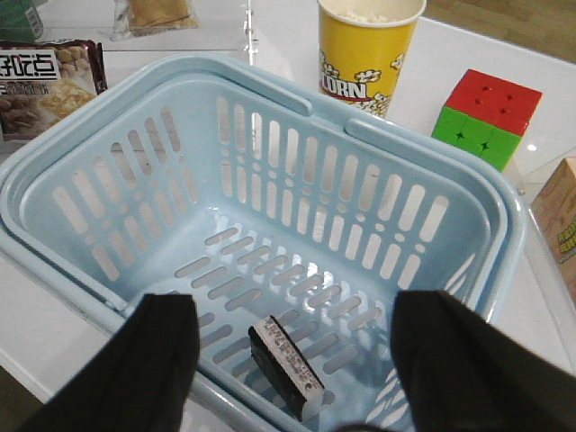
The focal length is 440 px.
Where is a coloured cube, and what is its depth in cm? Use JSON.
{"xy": [486, 112], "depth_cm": 48.5}
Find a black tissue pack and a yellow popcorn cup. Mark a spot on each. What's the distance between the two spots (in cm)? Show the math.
Black tissue pack: pixel (285, 364), depth ≈ 34.3 cm
Yellow popcorn cup: pixel (368, 50), depth ≈ 46.1 cm
Offset in the image plane ≈ 29.6 cm
Depth offset = 46.1 - 34.3 = 11.8 cm
Total distance = √(offset in the image plane² + depth offset²) = √(29.6² + 11.8²) = 31.9 cm
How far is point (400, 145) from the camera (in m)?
0.324
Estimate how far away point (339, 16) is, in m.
0.442
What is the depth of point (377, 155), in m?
0.338
